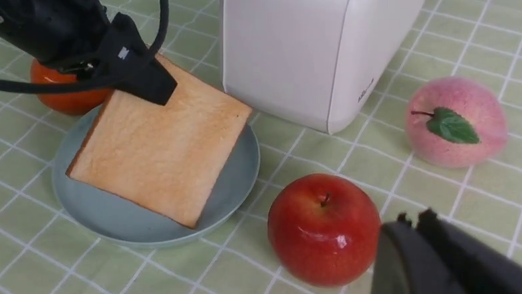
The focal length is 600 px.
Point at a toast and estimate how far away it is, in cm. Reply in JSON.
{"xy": [152, 157], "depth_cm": 47.0}
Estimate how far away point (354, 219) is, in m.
0.415
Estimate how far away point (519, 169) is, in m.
0.518
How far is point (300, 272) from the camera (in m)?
0.430
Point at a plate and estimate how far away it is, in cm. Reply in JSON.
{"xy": [126, 223], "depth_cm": 51.4}
